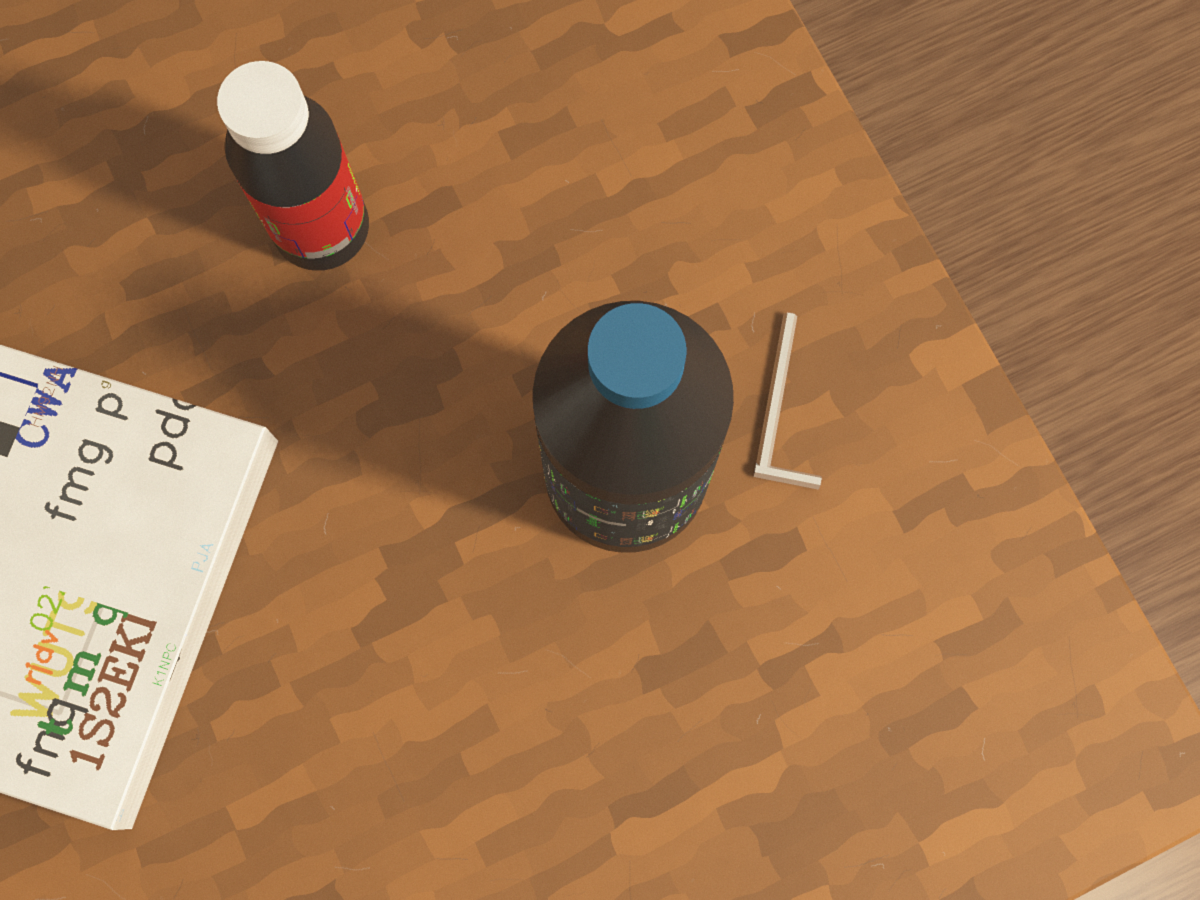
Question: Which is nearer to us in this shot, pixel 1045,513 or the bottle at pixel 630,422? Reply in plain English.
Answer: That's the bottle at pixel 630,422.

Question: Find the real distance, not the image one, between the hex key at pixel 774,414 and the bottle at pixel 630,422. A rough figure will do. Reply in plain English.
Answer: Just about 6 in.

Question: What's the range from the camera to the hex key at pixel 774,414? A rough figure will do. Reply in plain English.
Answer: The camera is 24 in from the hex key at pixel 774,414.

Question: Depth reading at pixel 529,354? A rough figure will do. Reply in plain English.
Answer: 24 in or so.

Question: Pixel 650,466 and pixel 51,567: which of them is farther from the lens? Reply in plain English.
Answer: It's pixel 51,567.

